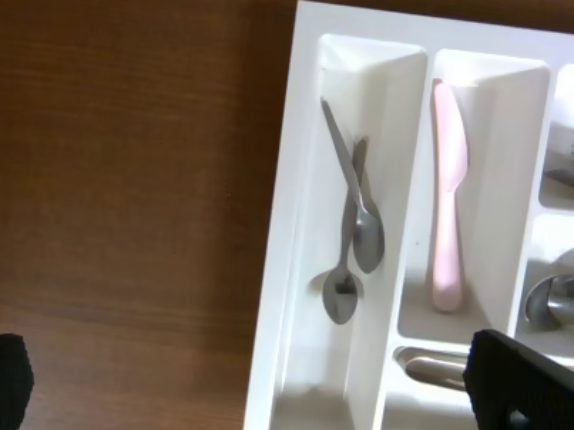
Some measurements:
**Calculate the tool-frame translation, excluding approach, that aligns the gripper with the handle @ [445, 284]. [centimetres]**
The gripper should go 15.0cm right and 14.8cm down.

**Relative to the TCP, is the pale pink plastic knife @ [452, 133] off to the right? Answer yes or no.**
yes

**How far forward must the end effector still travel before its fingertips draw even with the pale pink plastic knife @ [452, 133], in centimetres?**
Estimated 26.5cm.

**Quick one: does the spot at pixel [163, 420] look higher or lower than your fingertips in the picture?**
In the picture, the spot at pixel [163, 420] appears lower than the fingertips.

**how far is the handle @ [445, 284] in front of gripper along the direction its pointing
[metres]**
0.220m along the approach axis.

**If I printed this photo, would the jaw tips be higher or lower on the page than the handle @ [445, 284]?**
The jaw tips are lower in the photo.

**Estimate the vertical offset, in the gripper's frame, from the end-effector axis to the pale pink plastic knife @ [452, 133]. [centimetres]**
Shift 4.1cm down.

